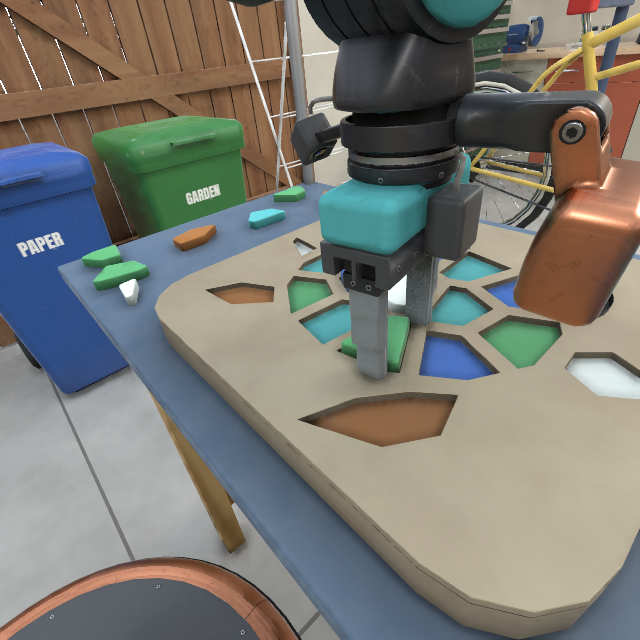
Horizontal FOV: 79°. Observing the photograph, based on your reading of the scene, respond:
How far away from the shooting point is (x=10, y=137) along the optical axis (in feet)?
5.266

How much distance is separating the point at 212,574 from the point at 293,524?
0.476m

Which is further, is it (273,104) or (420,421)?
(273,104)

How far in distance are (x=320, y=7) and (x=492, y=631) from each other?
304 mm

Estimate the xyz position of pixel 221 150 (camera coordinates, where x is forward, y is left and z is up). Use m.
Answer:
(1.538, 0.391, 0.673)

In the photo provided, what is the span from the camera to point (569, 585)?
166 mm

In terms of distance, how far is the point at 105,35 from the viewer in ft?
5.527

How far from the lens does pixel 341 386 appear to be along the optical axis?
0.275 meters

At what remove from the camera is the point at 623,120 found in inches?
107.15

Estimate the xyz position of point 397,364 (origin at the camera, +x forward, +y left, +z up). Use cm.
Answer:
(28.0, -5.6, -3.2)

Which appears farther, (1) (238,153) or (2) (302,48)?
(2) (302,48)

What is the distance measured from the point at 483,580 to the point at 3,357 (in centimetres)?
233.8

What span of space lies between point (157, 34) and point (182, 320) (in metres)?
2.063

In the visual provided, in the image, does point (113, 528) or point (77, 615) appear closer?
point (77, 615)

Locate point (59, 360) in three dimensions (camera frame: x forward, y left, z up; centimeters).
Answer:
(148.9, 100.1, -15.6)

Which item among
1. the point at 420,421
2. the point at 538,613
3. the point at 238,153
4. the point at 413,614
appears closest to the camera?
the point at 538,613

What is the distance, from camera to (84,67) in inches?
66.07

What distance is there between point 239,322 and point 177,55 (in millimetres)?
2122

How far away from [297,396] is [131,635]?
1.726 ft

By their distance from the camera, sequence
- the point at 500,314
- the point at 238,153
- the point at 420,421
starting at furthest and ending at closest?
the point at 238,153
the point at 500,314
the point at 420,421

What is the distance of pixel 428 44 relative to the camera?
16.8 centimetres

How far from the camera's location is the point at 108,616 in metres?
0.557

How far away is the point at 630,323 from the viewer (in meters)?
0.302
